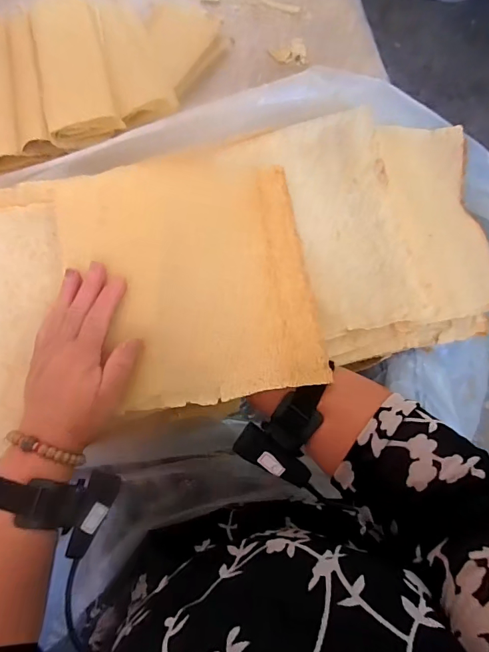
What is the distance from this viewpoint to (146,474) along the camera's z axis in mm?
516

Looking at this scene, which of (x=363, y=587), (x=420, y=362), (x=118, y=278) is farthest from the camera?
(x=420, y=362)

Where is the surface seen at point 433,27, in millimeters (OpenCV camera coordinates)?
(616, -972, 1242)

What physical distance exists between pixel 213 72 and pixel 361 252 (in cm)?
42.7

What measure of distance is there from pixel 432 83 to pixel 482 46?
18.9cm

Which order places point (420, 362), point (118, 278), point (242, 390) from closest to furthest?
1. point (242, 390)
2. point (118, 278)
3. point (420, 362)

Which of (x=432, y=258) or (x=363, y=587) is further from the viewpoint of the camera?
(x=432, y=258)

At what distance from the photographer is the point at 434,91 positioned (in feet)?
3.999

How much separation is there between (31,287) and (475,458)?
17.45 inches

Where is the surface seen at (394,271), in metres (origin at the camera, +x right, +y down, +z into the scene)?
(0.171, -0.062, 0.443)

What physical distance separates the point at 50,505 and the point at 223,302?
0.759 feet

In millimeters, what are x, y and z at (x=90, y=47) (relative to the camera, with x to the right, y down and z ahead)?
(-236, -428, 594)

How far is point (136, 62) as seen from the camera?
1.988 ft

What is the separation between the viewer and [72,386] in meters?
0.349

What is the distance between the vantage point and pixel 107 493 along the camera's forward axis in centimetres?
37.3

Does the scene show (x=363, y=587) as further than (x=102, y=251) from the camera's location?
No

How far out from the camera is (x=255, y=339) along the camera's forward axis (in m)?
0.350

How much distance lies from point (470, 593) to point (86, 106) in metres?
0.689

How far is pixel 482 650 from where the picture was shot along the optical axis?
0.696ft

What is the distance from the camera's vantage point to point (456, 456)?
290 millimetres

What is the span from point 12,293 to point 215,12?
59.2cm

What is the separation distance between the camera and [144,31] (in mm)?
626

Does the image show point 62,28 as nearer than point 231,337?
No
